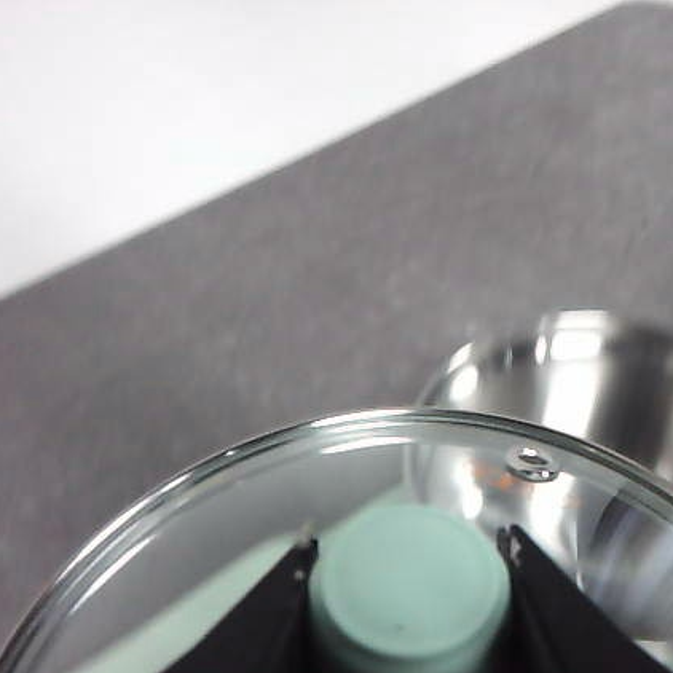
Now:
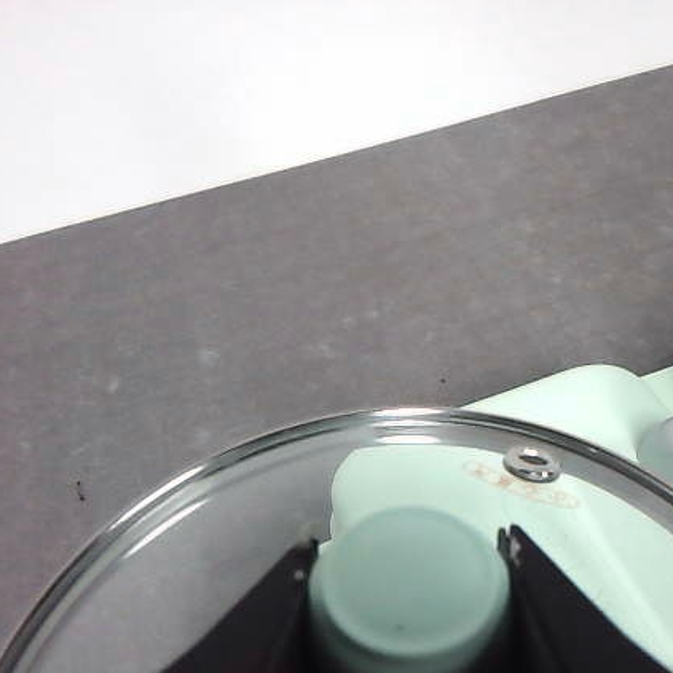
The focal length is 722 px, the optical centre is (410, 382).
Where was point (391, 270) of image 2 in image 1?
[78, 424]
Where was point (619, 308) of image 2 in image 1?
hidden
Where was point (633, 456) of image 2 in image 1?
hidden
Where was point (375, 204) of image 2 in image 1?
[54, 345]
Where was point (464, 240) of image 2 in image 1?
[161, 368]
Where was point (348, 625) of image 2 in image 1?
moved
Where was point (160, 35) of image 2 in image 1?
out of view
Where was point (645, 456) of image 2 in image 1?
hidden
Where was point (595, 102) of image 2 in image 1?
[288, 183]
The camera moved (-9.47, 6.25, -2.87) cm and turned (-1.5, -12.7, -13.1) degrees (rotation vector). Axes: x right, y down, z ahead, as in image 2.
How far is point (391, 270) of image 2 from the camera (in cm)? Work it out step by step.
Same point in image 1: (78, 424)
Lens distortion: small
Without the rotation = (78, 424) rotated by (1.5, 12.7, 13.1) degrees = (257, 349)
Parallax in x = 257 - 391 = -134 px
Pixels from centre = 257 - 410 = -153 px
Depth = (focal length × move right - pixels from centre × move ahead) / parallax = (722 × (-9.47) - (-153) × (-2.87)) / (-134) = (-6837.34 - 439.11) / (-134) = -7276.45 / (-134) = 54.3 cm
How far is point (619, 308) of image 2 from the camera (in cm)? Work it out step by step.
Same point in image 1: hidden, so can't triangulate
Depth ≈ 51.2 cm
